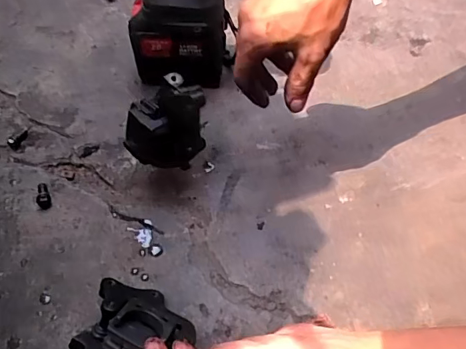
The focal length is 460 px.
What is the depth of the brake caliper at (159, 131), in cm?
46.5
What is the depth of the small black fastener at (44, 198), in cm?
50.9
